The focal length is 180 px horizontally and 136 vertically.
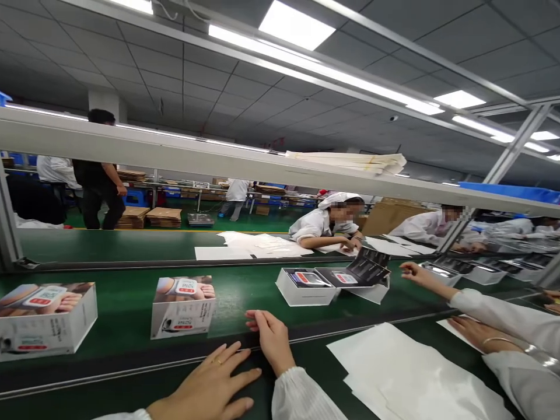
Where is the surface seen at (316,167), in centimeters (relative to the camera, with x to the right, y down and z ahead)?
(5.5, -9.2, 31.8)

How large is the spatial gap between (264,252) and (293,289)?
1.087 feet

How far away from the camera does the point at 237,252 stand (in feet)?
2.625

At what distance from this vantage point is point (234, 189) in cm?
340.9

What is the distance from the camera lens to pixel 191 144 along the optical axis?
226 millimetres

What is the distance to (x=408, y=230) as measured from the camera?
1.927 m

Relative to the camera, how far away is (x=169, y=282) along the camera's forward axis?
1.197ft

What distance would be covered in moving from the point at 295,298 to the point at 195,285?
309 millimetres

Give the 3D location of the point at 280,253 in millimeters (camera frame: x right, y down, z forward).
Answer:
(-5, 278, 901)

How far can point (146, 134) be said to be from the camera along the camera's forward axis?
197mm

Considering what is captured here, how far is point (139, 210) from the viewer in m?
2.394

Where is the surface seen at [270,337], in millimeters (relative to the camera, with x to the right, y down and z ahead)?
(-20, 331, 361)

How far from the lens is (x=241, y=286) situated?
60.4cm

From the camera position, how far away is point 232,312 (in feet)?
1.557

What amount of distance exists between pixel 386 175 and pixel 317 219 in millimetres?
847
